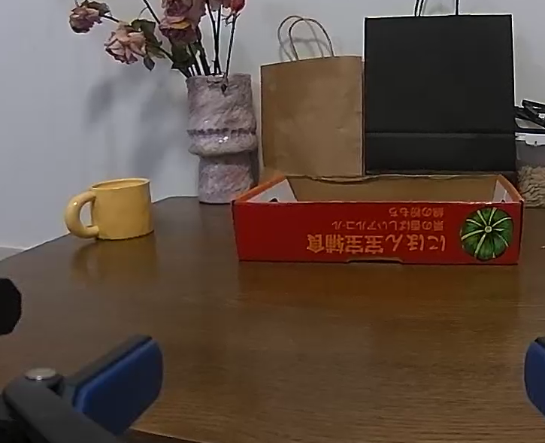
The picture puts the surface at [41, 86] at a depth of 129.3 centimeters.
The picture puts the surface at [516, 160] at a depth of 84.7 centimeters.
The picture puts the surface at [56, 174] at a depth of 132.6 centimeters.
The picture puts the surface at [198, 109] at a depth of 101.8 centimeters.
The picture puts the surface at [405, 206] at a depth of 58.9 centimeters.
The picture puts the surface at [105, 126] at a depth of 124.5 centimeters.
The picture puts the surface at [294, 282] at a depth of 57.6 centimeters.
